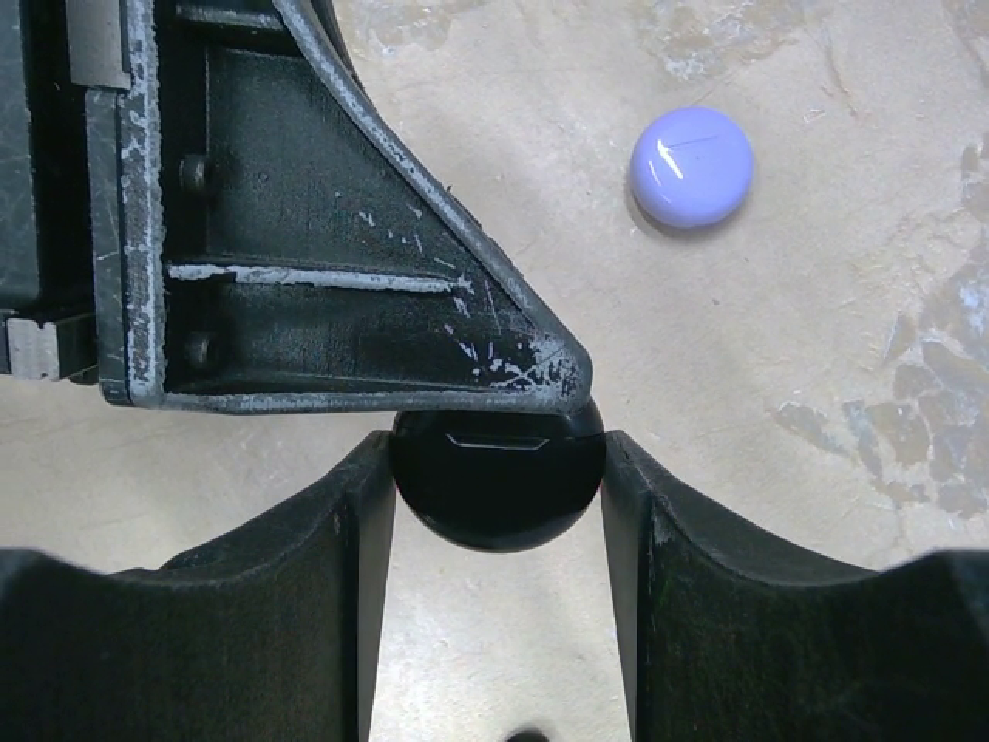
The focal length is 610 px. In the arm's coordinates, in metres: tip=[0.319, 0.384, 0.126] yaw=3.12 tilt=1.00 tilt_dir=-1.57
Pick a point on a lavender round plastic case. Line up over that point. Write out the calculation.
Lavender round plastic case: pixel (691, 166)
Where the gripper would land: (500, 443)
Gap right in the image ≈ 0.073 m
Gap up in the image ≈ 0.112 m
Image right, in the arm's axes = (cos(yaw), sin(yaw)) = (cos(3.12), sin(3.12)) = (-1.000, 0.022)
Image up, in the arm's axes = (-sin(yaw), cos(yaw)) = (-0.022, -1.000)
Move = gap right × image right + gap up × image up = 0.073 × (-1.000, 0.022) + 0.112 × (-0.022, -1.000) = (-0.075, -0.110) m
Target = tip + move = (0.319, 0.384) + (-0.075, -0.110) = (0.244, 0.274) m
Distance to move = √((-0.075)² + (-0.110)²) = 0.133 m
Lined up before the move (within 0.02 m)? 0.133 ≥ 0.02, so no
